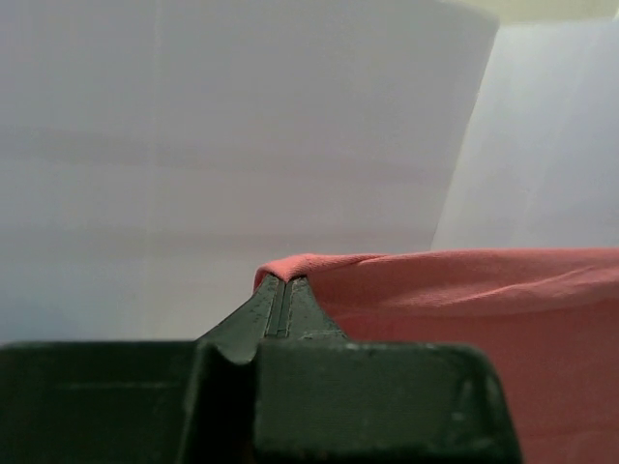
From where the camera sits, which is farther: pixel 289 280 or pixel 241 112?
pixel 241 112

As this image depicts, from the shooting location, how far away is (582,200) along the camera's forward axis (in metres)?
0.810

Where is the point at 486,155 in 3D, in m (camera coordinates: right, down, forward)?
(0.496, -0.216, 1.012)

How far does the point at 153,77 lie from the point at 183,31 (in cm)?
9.8

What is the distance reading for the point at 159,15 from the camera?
0.648 meters

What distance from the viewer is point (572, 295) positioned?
0.176 m

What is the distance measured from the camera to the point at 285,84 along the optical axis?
0.790 metres

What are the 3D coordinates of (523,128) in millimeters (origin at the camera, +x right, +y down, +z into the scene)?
(544, -264, 923)

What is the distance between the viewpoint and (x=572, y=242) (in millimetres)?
829

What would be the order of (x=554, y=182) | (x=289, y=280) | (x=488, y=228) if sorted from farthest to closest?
(x=488, y=228) > (x=554, y=182) > (x=289, y=280)

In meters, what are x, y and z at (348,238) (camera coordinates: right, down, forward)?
(0.125, 0.007, 1.027)

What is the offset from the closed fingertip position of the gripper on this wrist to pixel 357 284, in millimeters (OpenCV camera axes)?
(27, 3, 1)

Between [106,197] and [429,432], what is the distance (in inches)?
31.64

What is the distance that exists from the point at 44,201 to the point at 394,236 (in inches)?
33.31

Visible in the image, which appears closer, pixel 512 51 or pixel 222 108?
pixel 222 108

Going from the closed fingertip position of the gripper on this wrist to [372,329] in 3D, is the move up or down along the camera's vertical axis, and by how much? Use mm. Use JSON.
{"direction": "down", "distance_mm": 23}

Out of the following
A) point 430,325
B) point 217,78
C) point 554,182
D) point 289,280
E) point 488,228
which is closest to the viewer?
point 289,280

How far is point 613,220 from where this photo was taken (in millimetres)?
763

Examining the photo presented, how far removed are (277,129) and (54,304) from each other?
1.923 feet

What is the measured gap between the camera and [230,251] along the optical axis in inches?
35.03

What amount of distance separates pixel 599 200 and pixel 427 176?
399mm

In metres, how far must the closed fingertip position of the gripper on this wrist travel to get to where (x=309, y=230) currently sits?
0.813

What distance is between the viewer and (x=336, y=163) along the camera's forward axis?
0.918 m

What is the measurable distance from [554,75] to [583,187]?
26.7cm

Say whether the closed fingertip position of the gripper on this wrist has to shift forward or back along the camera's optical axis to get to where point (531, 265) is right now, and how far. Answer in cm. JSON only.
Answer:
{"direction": "forward", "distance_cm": 2.4}

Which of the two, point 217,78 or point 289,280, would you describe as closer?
point 289,280

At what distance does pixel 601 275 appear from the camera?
17.8 centimetres
